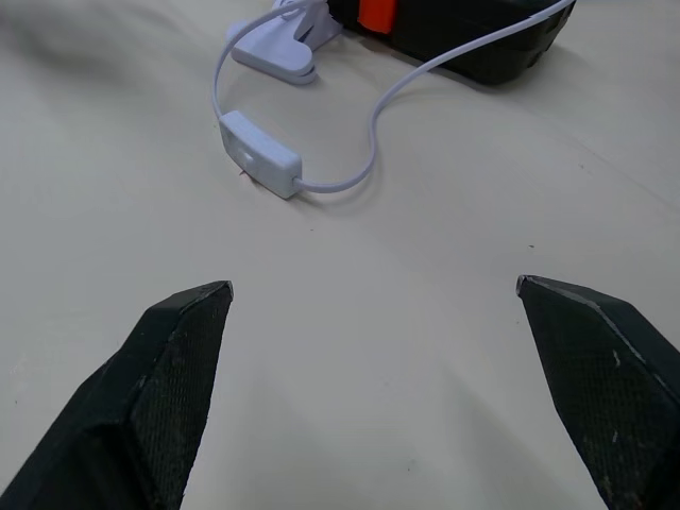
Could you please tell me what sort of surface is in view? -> A plain, off-white flat surface.
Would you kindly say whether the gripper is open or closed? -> It is open.
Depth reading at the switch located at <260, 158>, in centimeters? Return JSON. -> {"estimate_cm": 21.9}
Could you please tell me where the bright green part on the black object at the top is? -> That part is actually orange, not green; it's on the object's left side.
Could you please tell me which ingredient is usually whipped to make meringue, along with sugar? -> Egg whites.
